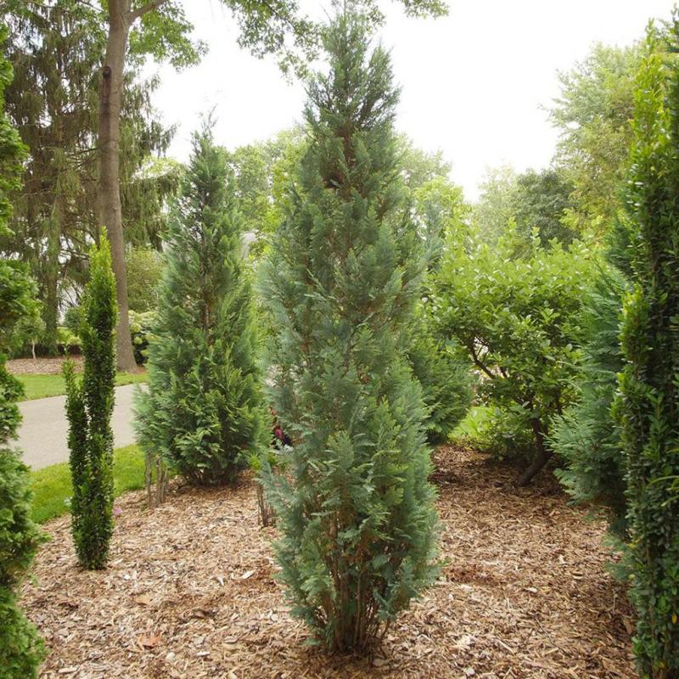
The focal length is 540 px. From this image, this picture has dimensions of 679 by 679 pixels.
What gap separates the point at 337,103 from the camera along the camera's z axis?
259 cm

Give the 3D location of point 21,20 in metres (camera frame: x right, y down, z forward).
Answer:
(-9.69, -9.72, 16.33)

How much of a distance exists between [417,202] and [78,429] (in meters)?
2.67

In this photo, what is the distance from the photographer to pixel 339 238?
2.44 meters

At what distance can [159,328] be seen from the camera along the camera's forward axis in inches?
228

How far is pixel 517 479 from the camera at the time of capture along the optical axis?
17.9ft

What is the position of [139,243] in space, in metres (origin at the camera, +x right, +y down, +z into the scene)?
(-6.87, -3.31, 18.39)

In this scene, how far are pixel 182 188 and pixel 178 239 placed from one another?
0.54 m

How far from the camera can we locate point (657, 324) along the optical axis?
222 centimetres

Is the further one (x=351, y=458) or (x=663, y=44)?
(x=663, y=44)

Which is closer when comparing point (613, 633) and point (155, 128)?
point (613, 633)

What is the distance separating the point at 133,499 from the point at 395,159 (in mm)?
4644

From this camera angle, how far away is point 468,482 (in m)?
5.55

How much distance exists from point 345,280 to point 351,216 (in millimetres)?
314

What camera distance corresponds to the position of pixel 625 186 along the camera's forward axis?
257 centimetres

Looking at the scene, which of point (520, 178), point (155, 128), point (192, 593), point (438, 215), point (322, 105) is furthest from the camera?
point (520, 178)

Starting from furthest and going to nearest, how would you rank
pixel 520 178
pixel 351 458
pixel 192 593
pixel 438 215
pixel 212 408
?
1. pixel 520 178
2. pixel 212 408
3. pixel 438 215
4. pixel 192 593
5. pixel 351 458

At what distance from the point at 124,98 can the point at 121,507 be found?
16.4 meters

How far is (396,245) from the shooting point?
252cm

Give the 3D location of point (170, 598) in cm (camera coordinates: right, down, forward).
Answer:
(-102, 157, 324)

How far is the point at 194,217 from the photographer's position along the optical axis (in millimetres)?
5758

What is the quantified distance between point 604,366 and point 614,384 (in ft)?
0.53
